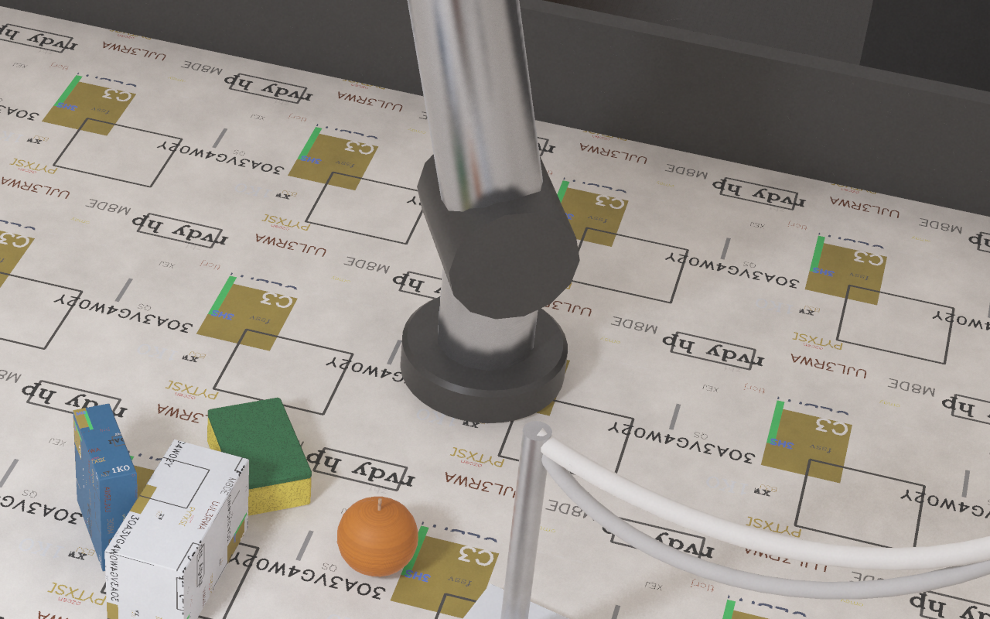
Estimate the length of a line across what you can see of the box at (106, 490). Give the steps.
Real size ≈ 10.1 cm
Endpoints: (102, 405), (109, 543)
Size in pixels = √((109 − 102)² + (543 − 405)²) = 138 px
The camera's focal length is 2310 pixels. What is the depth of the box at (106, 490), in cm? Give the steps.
Depth = focal length × real size / size in pixels = 2310 × 10.1 / 138 = 169.1 cm
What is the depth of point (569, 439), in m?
1.840
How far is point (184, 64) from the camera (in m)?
2.209
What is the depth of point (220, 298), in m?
1.941
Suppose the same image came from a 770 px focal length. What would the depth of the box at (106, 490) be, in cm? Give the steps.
Depth = focal length × real size / size in pixels = 770 × 10.1 / 138 = 56.4 cm
